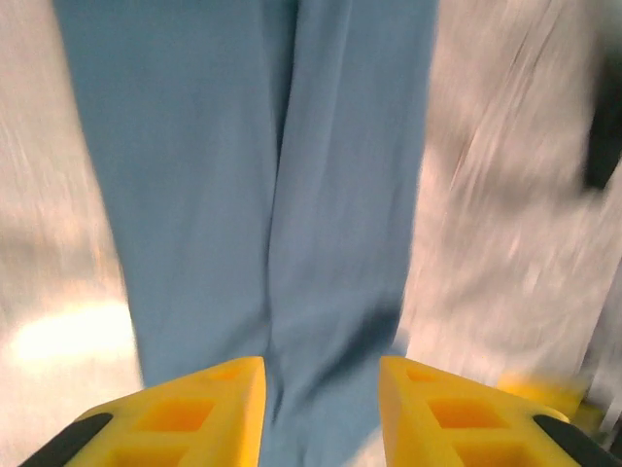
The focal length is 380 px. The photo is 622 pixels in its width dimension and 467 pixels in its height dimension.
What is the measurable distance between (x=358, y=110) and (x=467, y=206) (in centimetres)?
15.0

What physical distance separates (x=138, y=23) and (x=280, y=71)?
0.242 ft

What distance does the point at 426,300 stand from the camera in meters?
0.352

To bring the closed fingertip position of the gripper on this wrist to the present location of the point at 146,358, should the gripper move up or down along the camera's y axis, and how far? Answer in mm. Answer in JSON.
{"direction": "down", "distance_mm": 41}

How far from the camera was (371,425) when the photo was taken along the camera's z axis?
14.13 inches

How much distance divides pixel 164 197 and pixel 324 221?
10.6cm

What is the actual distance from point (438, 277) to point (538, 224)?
148 mm

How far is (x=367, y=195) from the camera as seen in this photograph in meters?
0.275

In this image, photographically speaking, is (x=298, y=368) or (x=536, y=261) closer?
(x=298, y=368)

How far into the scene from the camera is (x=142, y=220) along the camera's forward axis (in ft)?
0.666

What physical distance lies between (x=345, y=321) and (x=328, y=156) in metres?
0.136

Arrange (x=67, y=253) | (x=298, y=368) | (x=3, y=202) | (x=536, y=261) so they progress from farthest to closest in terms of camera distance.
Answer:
(x=536, y=261)
(x=298, y=368)
(x=67, y=253)
(x=3, y=202)

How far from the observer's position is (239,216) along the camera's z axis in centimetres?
23.1

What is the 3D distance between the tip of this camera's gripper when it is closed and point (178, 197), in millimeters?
150

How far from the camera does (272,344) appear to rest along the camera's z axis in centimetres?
27.8

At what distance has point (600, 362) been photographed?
2.102ft

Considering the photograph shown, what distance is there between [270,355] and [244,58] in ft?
0.647

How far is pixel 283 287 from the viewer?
0.869 ft

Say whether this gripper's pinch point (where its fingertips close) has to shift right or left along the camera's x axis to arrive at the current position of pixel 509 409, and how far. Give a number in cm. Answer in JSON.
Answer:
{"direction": "right", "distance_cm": 3.2}

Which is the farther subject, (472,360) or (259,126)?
(472,360)

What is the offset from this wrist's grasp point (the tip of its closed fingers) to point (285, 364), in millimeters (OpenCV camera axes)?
(-25, 64, 198)

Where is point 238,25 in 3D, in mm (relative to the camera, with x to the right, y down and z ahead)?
(-40, -107, 194)

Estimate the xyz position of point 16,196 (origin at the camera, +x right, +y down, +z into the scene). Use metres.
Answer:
(-0.137, -0.017, 0.172)

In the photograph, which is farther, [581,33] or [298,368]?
[581,33]

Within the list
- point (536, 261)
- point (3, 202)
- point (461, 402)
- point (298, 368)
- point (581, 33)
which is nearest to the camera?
point (461, 402)

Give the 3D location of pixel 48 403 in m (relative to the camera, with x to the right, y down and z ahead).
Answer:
(-0.150, 0.095, 0.211)

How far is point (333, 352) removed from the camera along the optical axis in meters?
0.312
